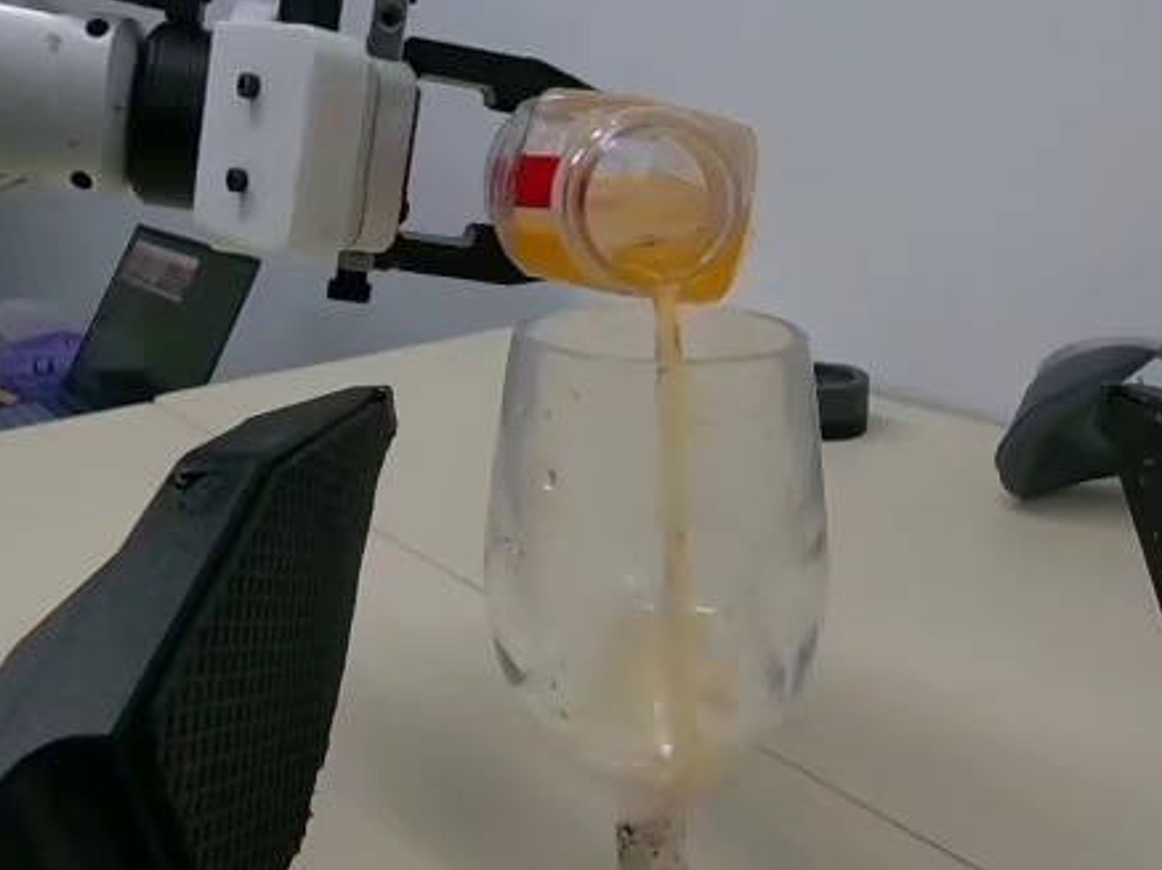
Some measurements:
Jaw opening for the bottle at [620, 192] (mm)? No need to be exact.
Roughly 41 millimetres.
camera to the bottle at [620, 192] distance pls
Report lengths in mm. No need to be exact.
Roughly 217 millimetres.
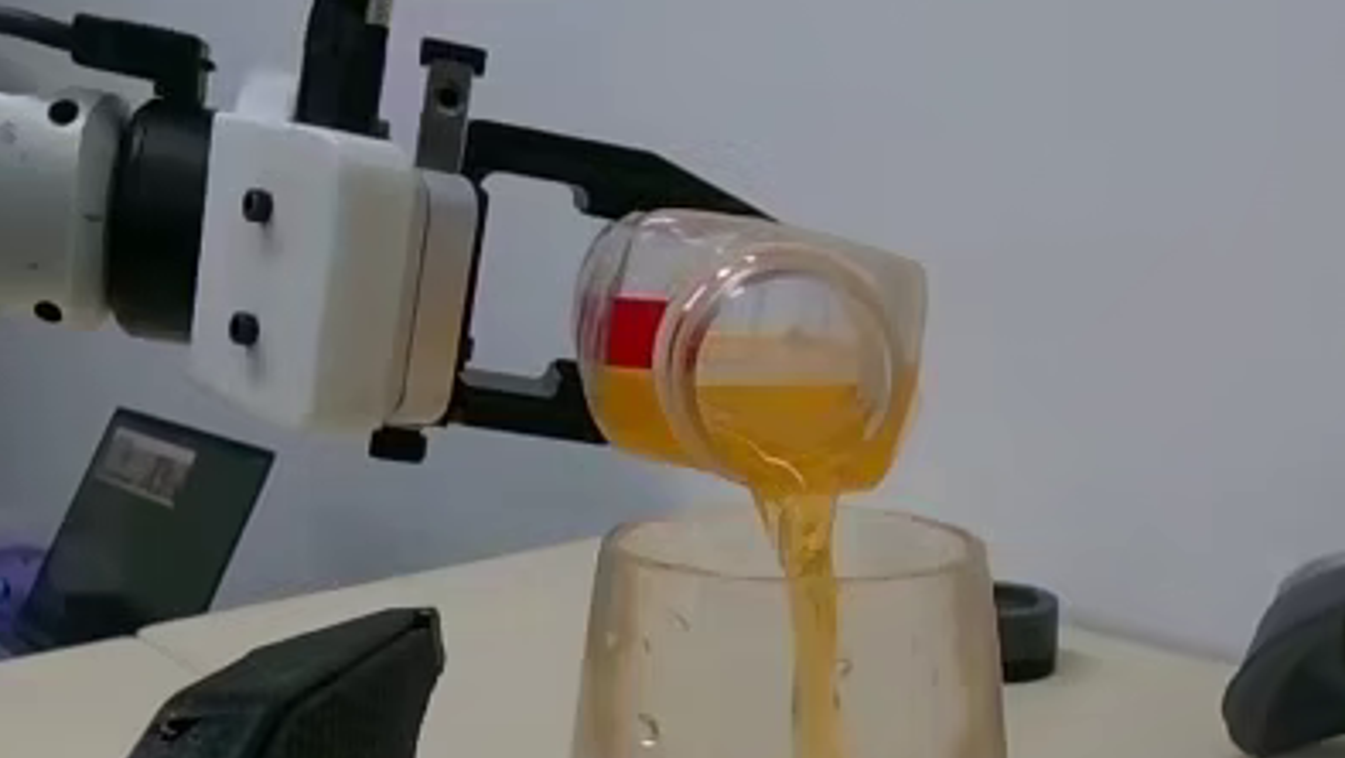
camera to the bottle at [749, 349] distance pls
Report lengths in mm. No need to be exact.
Roughly 207 millimetres.
